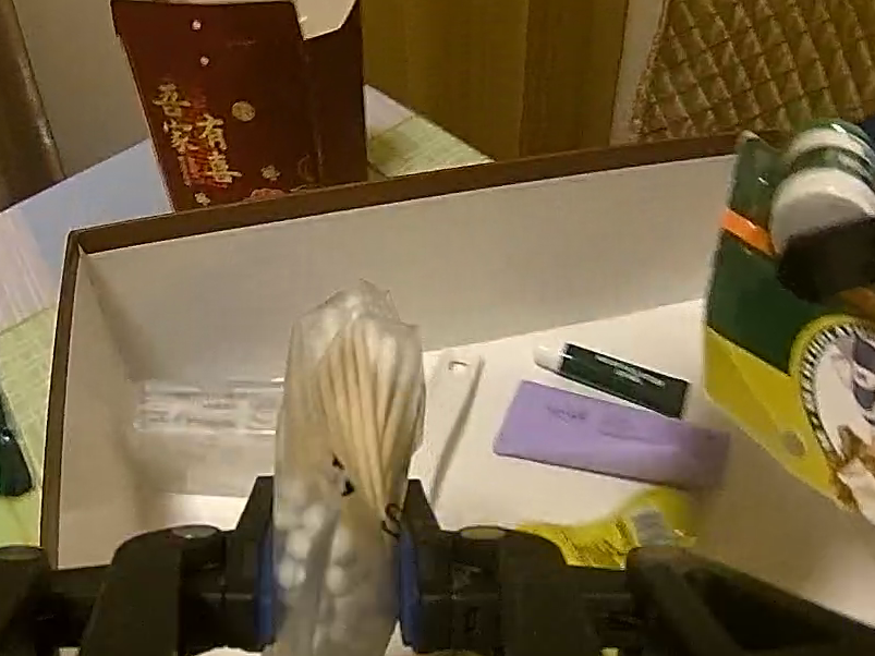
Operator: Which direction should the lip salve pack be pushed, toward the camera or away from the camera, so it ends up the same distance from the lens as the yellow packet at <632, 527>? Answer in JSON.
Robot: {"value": "away from the camera"}
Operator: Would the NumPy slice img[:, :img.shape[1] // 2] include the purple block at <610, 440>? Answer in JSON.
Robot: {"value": "no"}
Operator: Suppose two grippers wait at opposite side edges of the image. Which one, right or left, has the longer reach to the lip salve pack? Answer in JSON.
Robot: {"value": "left"}
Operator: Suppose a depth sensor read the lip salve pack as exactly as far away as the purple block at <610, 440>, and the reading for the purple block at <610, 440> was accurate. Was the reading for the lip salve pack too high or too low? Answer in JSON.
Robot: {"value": "too high"}
